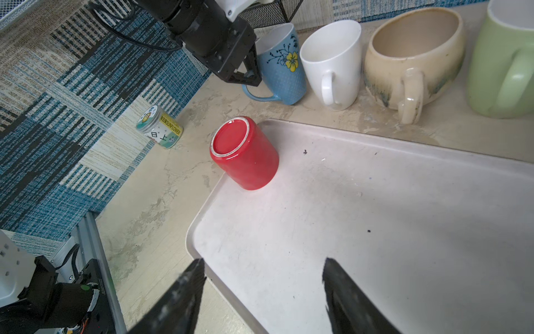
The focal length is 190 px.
### what length is the red mug at pixel (246, 153)
Report lengths in centimeters.
11.6 centimeters

### Can you tell how far the red mug at pixel (246, 153) is from the camera? Report lengths in centimeters.
26.9 centimeters

### What's the actual width across the red mug at pixel (246, 153)? Report lengths in centimeters.
8.1 centimeters

